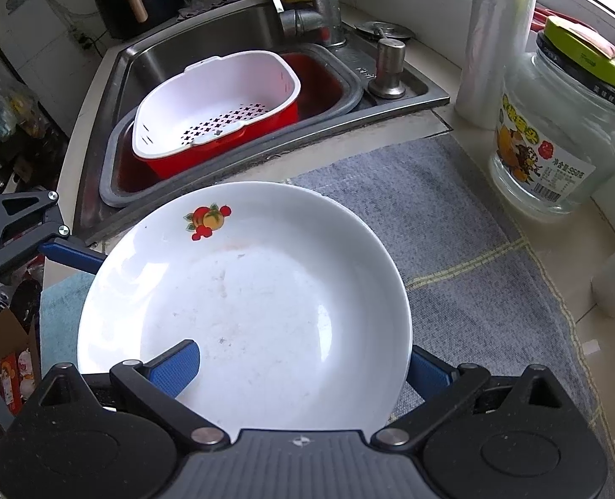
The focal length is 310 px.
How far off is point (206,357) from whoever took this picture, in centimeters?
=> About 15.0 cm.
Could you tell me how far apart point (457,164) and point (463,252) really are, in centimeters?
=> About 8.7 cm.
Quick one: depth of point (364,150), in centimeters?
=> About 26.5 cm.
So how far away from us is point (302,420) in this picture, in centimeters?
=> About 13.1 cm.
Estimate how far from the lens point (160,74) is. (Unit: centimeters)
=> About 64.0 cm.
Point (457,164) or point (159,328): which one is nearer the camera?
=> Point (159,328).
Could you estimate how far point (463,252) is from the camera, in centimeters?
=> About 20.6 cm.
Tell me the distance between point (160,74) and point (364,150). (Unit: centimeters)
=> About 66.2 cm.
